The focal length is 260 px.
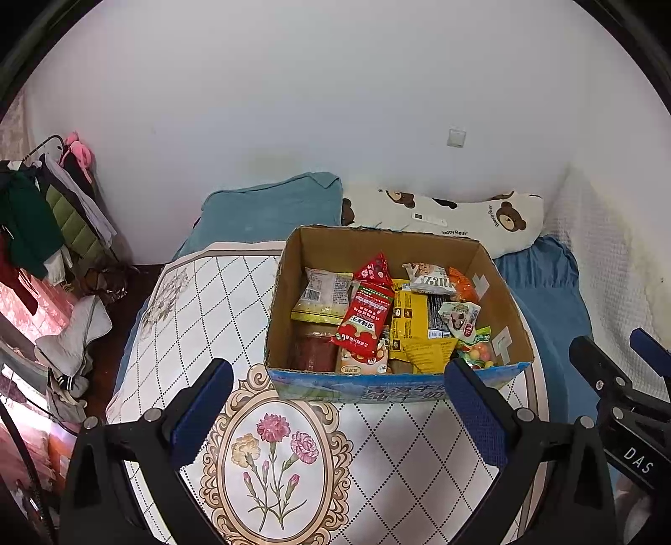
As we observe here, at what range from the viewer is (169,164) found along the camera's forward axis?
1063mm

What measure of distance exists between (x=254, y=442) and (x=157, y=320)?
1.020 feet

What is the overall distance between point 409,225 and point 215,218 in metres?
0.883

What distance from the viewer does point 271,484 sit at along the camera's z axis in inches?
10.16

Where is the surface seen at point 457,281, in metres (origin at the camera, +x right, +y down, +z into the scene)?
(0.205, -0.005, 0.400)

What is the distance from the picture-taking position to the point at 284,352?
32.0 cm

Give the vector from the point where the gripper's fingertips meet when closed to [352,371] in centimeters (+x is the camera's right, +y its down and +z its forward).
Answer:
(2.2, 7.8, 19.2)

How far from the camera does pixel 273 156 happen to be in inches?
41.32

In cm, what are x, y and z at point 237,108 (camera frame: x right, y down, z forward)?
(-42.4, -76.3, 87.0)

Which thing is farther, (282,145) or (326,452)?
(282,145)

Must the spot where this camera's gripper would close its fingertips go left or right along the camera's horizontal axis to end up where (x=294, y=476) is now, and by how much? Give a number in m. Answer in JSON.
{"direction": "left", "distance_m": 0.053}

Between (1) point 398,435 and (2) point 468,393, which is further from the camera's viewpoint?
(1) point 398,435

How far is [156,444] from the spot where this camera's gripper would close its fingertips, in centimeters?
9.6

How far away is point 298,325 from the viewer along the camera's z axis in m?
0.387

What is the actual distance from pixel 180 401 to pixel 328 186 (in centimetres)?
111.7

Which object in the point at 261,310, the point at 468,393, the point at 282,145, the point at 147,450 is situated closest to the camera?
the point at 147,450

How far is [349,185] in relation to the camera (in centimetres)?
112.2

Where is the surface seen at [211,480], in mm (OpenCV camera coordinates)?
(-175, 277, 256)

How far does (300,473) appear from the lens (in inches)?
10.59

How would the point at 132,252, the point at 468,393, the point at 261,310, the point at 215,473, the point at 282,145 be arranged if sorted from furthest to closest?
the point at 132,252
the point at 282,145
the point at 261,310
the point at 215,473
the point at 468,393

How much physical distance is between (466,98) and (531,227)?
0.635 meters

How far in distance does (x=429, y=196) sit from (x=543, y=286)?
2.223 ft

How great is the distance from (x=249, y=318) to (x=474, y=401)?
0.378 m

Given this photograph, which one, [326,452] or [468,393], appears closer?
[468,393]

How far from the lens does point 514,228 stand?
91.7 centimetres

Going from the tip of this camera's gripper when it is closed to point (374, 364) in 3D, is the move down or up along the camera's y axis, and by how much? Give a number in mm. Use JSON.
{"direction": "down", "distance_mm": 68}

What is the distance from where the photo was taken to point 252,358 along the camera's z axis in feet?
1.186
